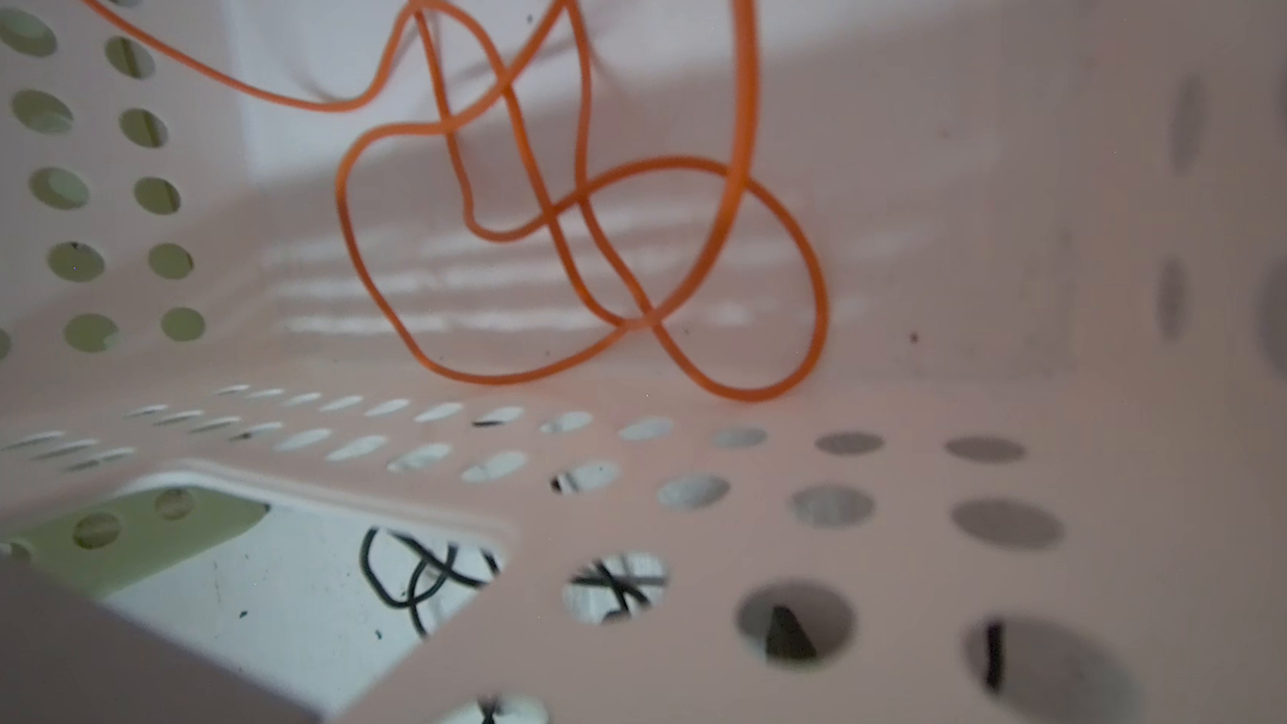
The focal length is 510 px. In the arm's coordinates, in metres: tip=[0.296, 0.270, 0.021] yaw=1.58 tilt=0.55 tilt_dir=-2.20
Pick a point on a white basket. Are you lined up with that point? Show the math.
White basket: pixel (1102, 113)
Going straight down, the gripper lands at: (702, 609)
Error right in the picture ~ 0.057 m
Error up in the picture ~ 0.081 m
Picture right, in the arm's axes = (cos(yaw), sin(yaw)) = (cos(1.58), sin(1.58)) = (-0.009, 1.000)
Picture up, in the arm's axes = (-sin(yaw), cos(yaw)) = (-1.000, -0.009)
Move = error right * picture right + error up * picture up = 0.057 * (-0.009, 1.000) + 0.081 * (-1.000, -0.009) = (-0.082, 0.056) m
Goal = tip + move = (0.296, 0.270) + (-0.082, 0.056) = (0.214, 0.326) m
Length of the move = sqrt((-0.082)**2 + 0.056**2) = 0.099 m
Lined up (within 0.02 m)? 0.099 >= 0.02, so no
